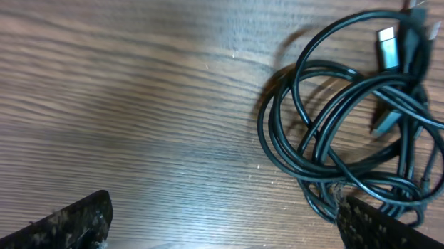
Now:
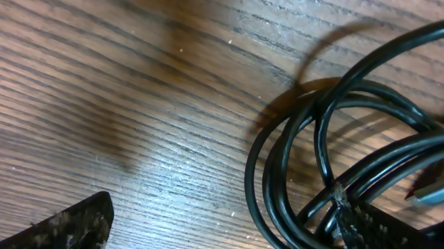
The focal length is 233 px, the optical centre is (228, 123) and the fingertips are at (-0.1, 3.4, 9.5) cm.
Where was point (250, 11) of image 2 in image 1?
[240, 37]
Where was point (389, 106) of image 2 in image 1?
[333, 71]
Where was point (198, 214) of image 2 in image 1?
[235, 171]
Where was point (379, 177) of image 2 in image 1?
[337, 113]
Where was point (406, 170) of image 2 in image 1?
[352, 104]
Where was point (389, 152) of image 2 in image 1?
[338, 98]
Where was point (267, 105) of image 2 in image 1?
[262, 88]
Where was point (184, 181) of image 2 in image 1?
[222, 148]
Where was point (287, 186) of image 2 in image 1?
[289, 138]
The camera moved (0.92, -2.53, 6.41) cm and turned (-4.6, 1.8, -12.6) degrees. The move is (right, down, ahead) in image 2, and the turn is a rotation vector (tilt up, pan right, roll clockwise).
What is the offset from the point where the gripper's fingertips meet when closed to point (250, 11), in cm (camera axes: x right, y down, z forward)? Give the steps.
Match in image 1: (240, 37)
Lens distortion: small
Corrected for the turn = (240, 37) rotated by (4.6, -1.8, 12.6) degrees = (254, 20)
Disparity in y = 20 - 11 = 9 px, too small to triangulate
Depth ≈ 8.7 cm
Right of the camera = (x - centre x) * depth / focal length = (250 - 228) * 8.7 / 233 = 0.8 cm
Down from the camera = (y - centre y) * depth / focal length = (11 - 123) * 8.7 / 233 = -4.2 cm
From the fingertips = (right, down, depth) - fingertips = (0.8, -4.2, 8.7) - (-0.1, 3.4, 9.5) = (0.9, -7.6, -0.8) cm
Between the fingers? no
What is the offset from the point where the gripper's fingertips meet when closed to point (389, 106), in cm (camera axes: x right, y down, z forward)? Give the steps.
Match in image 1: (333, 71)
Lens distortion: small
Corrected for the turn = (333, 71) rotated by (4.6, -1.8, 12.6) degrees = (337, 76)
Disparity in x = 337 - 389 = -52 px
Pixels from centre = 337 - 228 = 109 px
Depth = (focal length * move right - pixels from centre * move ahead) / disparity = (233 * 0.92 - 109 * 6.41) / (-52) = (214.36 - 698.69) / (-52) = -484.33 / (-52) = 9.3 cm
Right of the camera ≈ 6.6 cm
Down from the camera ≈ -0.7 cm
From the fingertips = (right, down, depth) - fingertips = (6.6, -0.7, 9.3) - (-0.1, 3.4, 9.5) = (6.7, -4.1, -0.2) cm
Between the fingers? no
